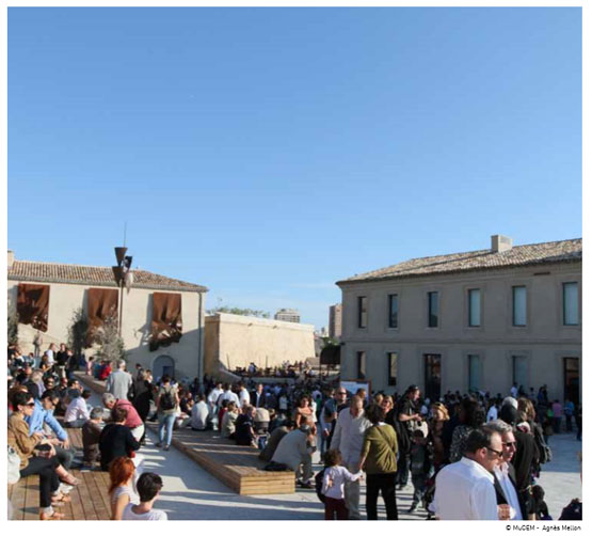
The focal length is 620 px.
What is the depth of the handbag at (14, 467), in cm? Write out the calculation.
Edge pixels: (10, 446), (10, 485)
Real size ≈ 38.4 cm
Size in the image = 485 − 446 = 39 px
Depth = focal length × real size / size in the image = 620 × 38.4 / 39 = 610.5 cm
